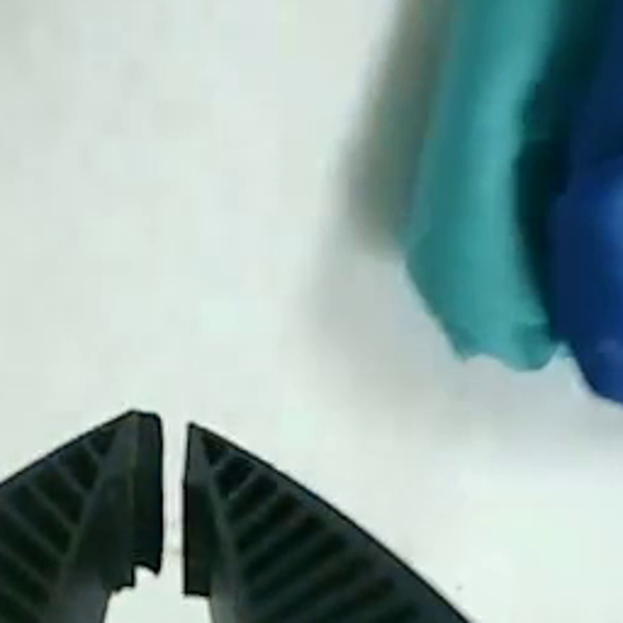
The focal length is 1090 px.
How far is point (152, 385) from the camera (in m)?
0.213
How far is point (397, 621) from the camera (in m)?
0.096
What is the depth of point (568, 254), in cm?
17.6
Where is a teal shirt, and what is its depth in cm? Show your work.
Location: (507, 79)
Opposite edges: (453, 10), (596, 39)
Span in pixels = √((596 - 453)² + (39 - 10)²) = 146 px
True span ≈ 2.5 cm
Distance from the camera = focal length × true span / span in pixels = 1090 × 2.5 / 146 = 18.7 cm
